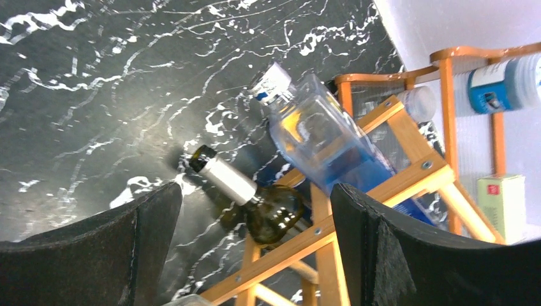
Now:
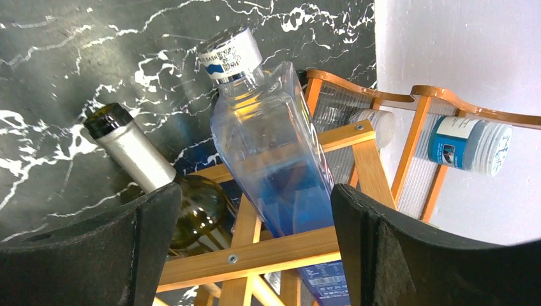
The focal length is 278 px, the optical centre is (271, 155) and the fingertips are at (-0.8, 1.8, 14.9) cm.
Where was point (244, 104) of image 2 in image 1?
[288, 112]
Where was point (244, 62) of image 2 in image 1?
[279, 83]
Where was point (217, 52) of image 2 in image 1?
[260, 84]
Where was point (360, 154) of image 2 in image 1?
[396, 124]
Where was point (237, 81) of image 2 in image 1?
[278, 99]
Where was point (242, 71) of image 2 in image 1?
[280, 91]
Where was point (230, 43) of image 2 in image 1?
[266, 75]
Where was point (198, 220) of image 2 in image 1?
[282, 217]
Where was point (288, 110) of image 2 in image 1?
[320, 105]
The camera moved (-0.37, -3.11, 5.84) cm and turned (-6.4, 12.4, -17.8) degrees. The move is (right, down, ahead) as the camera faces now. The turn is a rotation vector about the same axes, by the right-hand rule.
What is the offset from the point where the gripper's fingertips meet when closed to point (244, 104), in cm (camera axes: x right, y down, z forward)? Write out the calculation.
Match in image 1: (288, 112)
Lens distortion: small
Without the rotation = (288, 112) rotated by (6.4, -12.4, 17.8) degrees = (246, 78)
Parallax in y = 78 - 104 = -26 px
Pixels from centre = 78 - 155 = -77 px
Depth = (focal length · move down - pixels from centre · move ahead) / parallax = (278 · (-3.11) - (-77) · 5.84) / (-26) = (-864.58 - (-449.68)) / (-26) = -414.9 / (-26) = 16.0 cm
Right of the camera = (x - centre x) · depth / focal length = (244 - 271) · 16.0 / 278 = -1.6 cm
Down from the camera = (y - centre y) · depth / focal length = (104 - 155) · 16.0 / 278 = -2.9 cm
From the fingertips = (right, down, depth) - fingertips = (-1.6, -2.9, 16.0) - (-0.8, 1.8, 14.9) = (-0.8, -4.7, 1.1) cm
Is that point where the fingertips would close? no
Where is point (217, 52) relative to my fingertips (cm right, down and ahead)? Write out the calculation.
Match in image 1: (260, 84)
Lens distortion: small, but the point shifts too little to triangulate reliably
Depth ≈ 14.7 cm
Right of the camera = (x - centre x) · depth / focal length = (217 - 271) · 14.7 / 278 = -2.9 cm
Down from the camera = (y - centre y) · depth / focal length = (52 - 155) · 14.7 / 278 = -5.4 cm
From the fingertips = (right, down, depth) - fingertips = (-2.9, -5.4, 14.7) - (-0.8, 1.8, 14.9) = (-2.1, -7.2, -0.2) cm
Is that point where the fingertips would close? no
